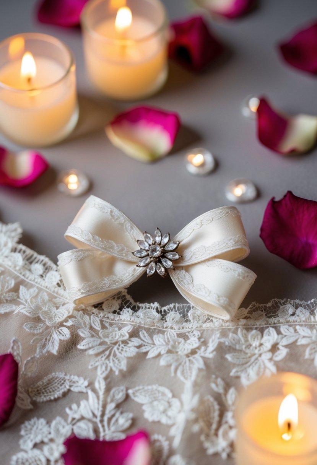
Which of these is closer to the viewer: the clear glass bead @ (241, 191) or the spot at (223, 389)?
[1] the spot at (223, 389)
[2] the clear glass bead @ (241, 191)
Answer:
1
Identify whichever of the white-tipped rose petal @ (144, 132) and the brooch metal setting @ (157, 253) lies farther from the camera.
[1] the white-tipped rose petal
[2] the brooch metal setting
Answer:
1
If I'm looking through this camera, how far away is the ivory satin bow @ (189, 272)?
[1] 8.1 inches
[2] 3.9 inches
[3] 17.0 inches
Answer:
3
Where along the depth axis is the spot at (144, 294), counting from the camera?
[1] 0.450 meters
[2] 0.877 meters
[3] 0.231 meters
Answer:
1
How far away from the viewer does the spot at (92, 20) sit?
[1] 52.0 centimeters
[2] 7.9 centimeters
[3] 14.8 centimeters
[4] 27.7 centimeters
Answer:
1
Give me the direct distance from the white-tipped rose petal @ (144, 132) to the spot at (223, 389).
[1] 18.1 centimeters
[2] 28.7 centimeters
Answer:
1
